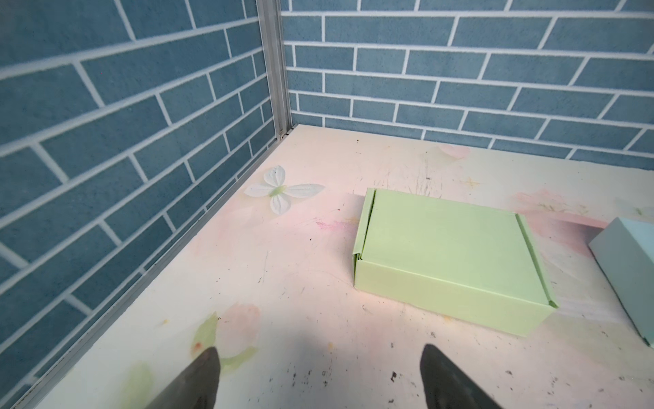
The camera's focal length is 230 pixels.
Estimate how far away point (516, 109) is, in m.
0.404
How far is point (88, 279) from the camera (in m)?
0.247
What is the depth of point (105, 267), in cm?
26.1
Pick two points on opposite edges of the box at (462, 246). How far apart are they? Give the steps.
Physical size ≈ 11.6 cm
Edges: (444, 314), (474, 204)
Size in the image = √((474 - 444)² + (314 - 204)²) = 114 px
